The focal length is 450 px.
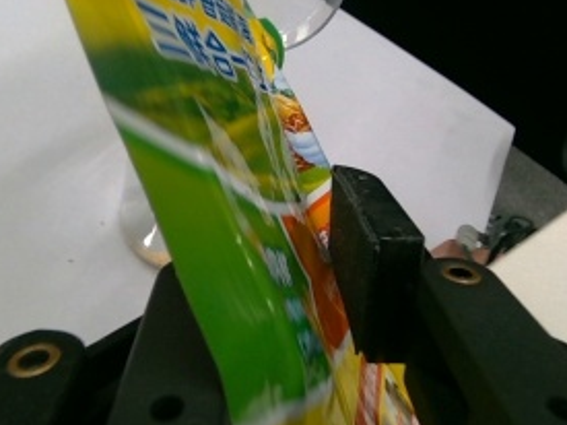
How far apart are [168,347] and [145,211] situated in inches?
9.17

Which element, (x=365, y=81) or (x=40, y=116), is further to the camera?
(x=365, y=81)

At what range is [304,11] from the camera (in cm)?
22.2

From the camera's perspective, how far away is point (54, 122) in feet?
0.945

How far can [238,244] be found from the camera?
6.1cm

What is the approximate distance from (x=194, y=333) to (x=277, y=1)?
0.654 feet

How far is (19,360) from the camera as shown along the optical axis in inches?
2.32

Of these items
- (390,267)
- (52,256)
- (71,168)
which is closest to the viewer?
(390,267)

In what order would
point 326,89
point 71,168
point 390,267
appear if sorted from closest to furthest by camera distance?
point 390,267 < point 71,168 < point 326,89

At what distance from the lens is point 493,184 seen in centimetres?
42.0

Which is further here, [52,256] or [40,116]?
[40,116]

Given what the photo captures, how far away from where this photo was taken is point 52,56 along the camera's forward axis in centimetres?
31.3

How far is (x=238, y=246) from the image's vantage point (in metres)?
0.061

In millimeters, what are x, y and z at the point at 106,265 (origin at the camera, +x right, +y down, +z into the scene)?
(-104, 31, 256)

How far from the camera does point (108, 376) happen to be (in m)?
0.069

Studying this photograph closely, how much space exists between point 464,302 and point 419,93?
0.412 m

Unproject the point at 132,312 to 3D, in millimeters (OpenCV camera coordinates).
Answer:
(-85, 56, 250)

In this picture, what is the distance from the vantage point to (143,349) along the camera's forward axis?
0.202 feet

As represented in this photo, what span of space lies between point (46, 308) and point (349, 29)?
384 millimetres

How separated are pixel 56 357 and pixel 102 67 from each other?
1.55 inches

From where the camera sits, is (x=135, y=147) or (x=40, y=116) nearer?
(x=135, y=147)

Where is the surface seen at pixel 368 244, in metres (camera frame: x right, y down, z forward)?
(0.015, 0.006, 0.080)

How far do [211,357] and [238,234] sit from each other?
17mm
